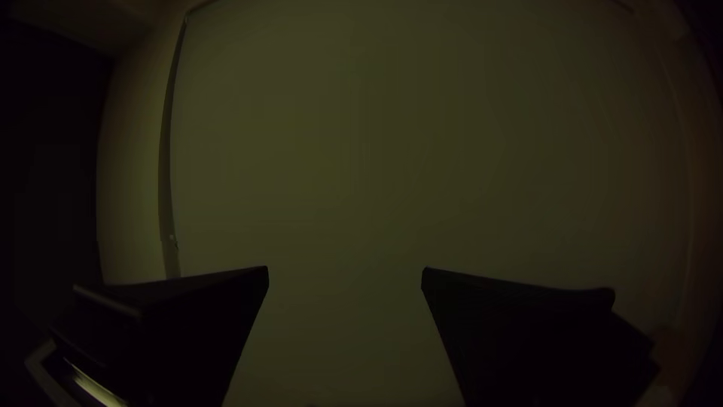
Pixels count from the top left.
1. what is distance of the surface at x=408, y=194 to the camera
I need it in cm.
47.9
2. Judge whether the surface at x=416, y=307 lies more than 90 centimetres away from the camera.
No
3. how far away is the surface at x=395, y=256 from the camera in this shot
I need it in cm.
48.3
